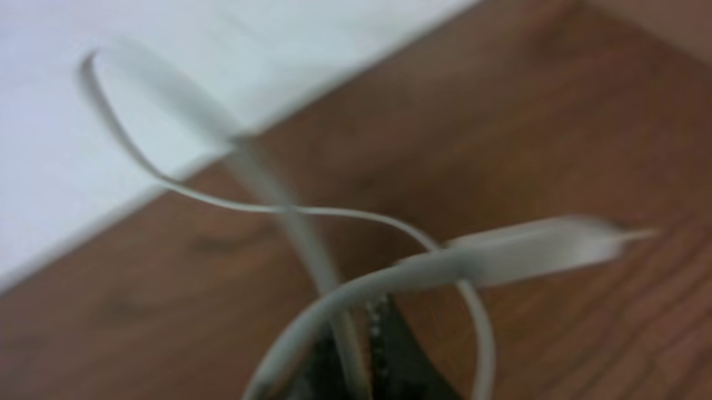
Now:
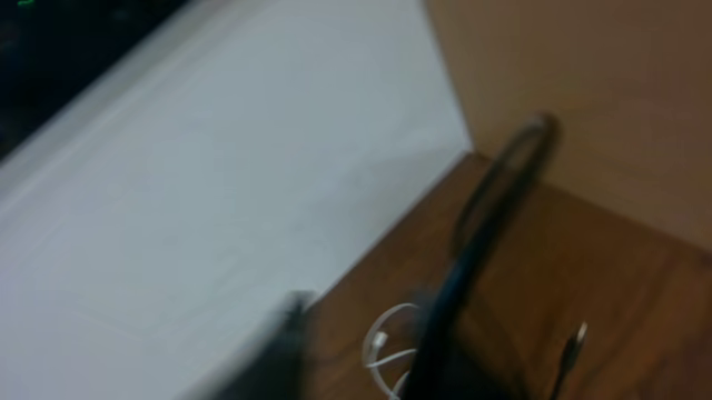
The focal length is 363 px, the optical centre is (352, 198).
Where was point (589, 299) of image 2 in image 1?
[709, 234]
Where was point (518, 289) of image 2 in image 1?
[583, 194]
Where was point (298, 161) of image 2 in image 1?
out of view
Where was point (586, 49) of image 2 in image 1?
out of view
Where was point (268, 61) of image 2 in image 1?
out of view
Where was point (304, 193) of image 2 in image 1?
out of view
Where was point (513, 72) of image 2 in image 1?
out of view
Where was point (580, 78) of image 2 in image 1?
out of view
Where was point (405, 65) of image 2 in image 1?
out of view
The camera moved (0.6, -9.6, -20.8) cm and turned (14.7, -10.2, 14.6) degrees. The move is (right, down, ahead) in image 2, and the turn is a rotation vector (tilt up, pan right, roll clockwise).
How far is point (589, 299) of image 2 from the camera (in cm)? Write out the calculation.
Match in image 1: (709, 234)
Lens distortion: small
Without the rotation = (709, 234) rotated by (-14.7, 10.2, -14.6) degrees = (890, 223)
Shift in x = 890 − 589 = 301 px
Pixels from centre = 890 − 352 = 538 px
Depth = (focal length × move right − pixels from centre × move ahead) / shift = (363 × 0.6 − 538 × (-20.8)) / 301 = (217.8 − (-11190.4)) / 301 = 11408.2 / 301 = 37.9 cm
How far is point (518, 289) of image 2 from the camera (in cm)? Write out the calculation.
Match in image 1: (583, 194)
Lens distortion: small
Without the rotation = (583, 194) rotated by (-14.7, 10.2, -14.6) degrees = (691, 217)
Shift in x = 691 − 518 = 173 px
Pixels from centre = 691 − 352 = 339 px
Depth = (focal length × move right − pixels from centre × move ahead) / shift = (363 × 0.6 − 339 × (-20.8)) / 173 = (217.8 − (-7051.2)) / 173 = 7269 / 173 = 42.0 cm
